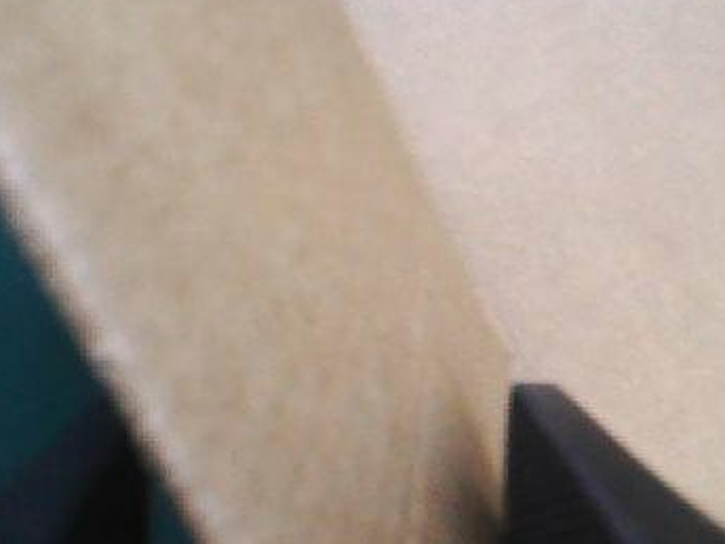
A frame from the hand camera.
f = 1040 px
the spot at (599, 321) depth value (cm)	18.1
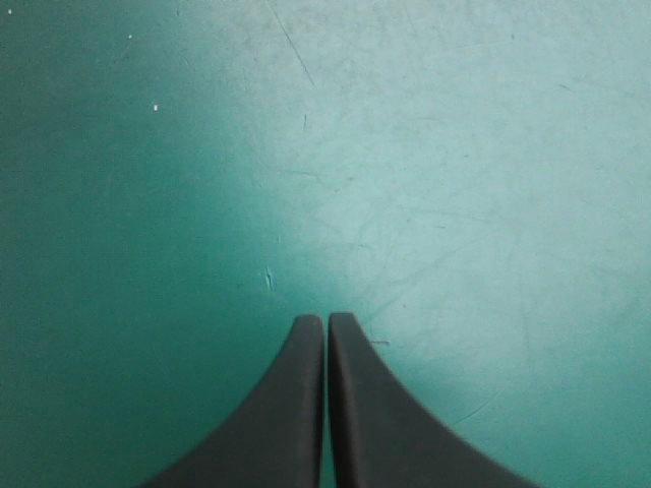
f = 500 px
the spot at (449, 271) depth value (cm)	20.4
